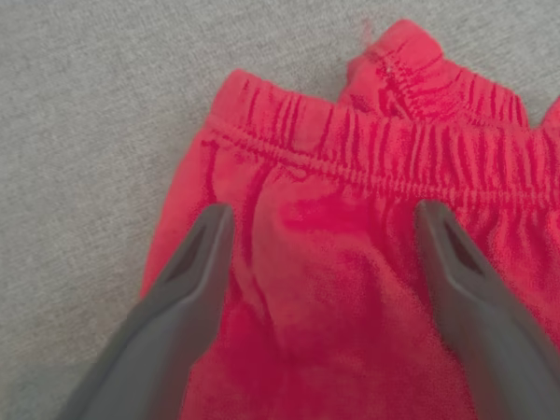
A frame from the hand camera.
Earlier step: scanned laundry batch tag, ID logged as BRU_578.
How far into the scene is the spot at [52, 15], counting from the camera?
~15.9 centimeters
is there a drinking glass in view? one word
No
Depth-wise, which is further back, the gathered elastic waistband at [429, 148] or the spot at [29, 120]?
The spot at [29, 120]
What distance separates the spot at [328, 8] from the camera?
~15.8 centimeters
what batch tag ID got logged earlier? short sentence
The logged batch tag ID was BRU_578.
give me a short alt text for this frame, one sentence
Red fabric with a gathered elastic edge on a grey surface, with dark gripper fingers in front.
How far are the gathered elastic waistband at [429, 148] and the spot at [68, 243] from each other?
~11.0 centimeters
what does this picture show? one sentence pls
A gripper with two dark fingers is positioned over red clothing with a gathered elastic band, lying on a grey textured surface.
